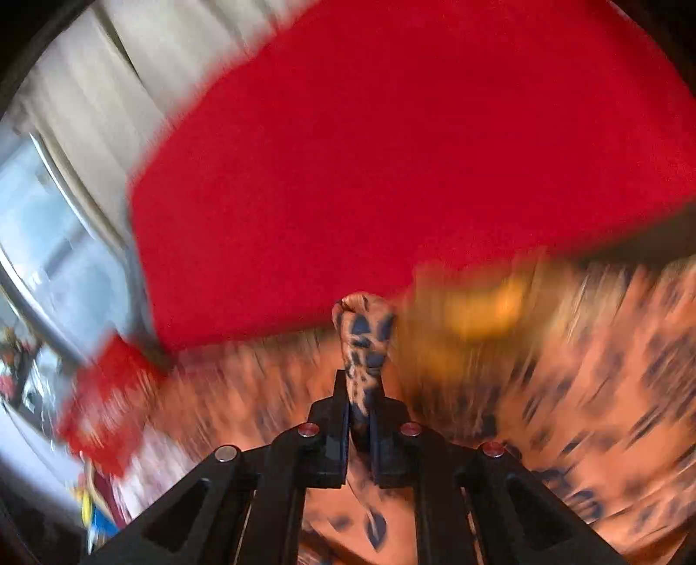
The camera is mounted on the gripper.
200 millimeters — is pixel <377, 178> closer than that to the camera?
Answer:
nope
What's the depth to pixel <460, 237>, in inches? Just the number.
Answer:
9.2
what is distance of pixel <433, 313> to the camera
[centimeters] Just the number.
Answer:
23.3
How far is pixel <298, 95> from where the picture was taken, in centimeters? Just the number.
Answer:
25.9
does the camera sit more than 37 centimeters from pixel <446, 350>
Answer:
nope
